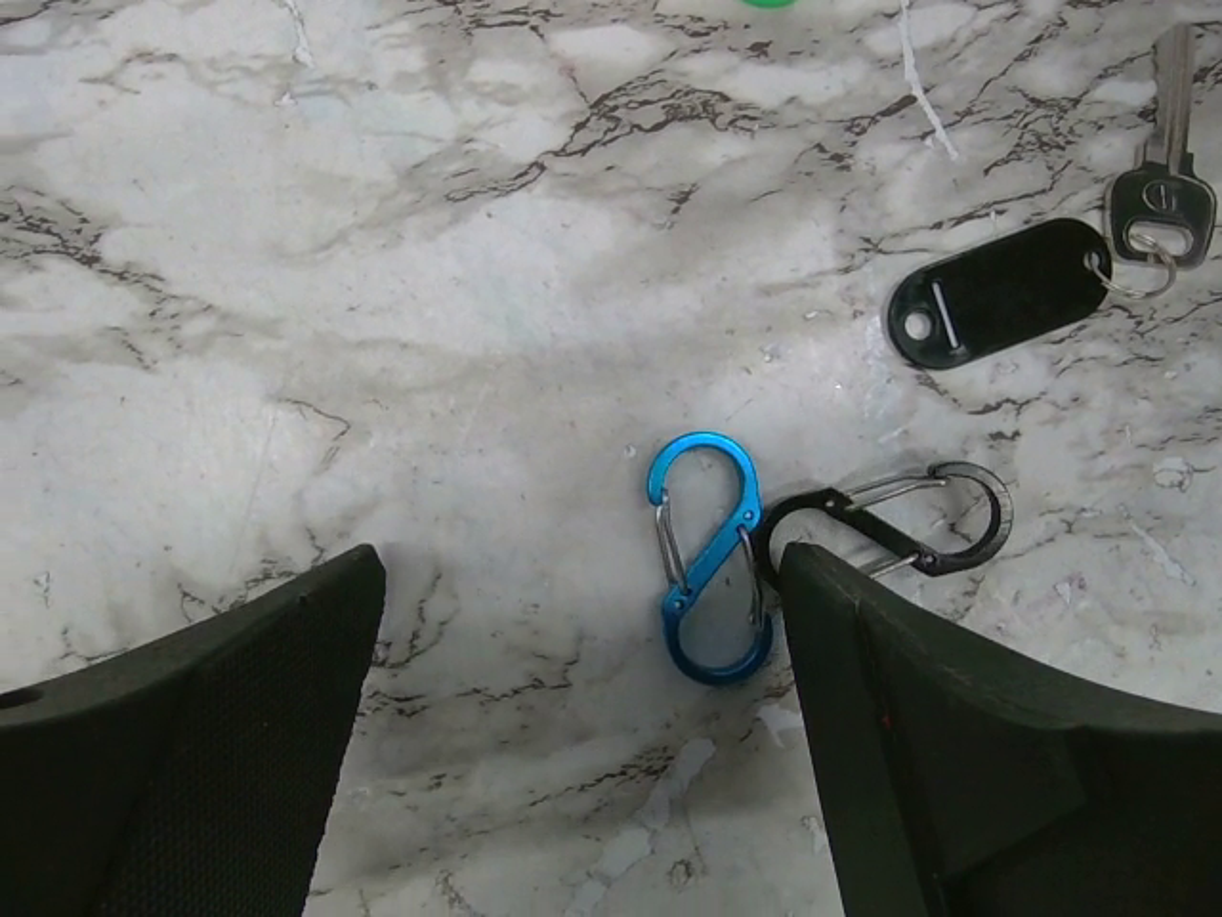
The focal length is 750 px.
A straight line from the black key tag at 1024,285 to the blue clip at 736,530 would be 8 cm long.
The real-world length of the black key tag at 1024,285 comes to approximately 5 cm.
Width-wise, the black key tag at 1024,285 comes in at 2 cm.
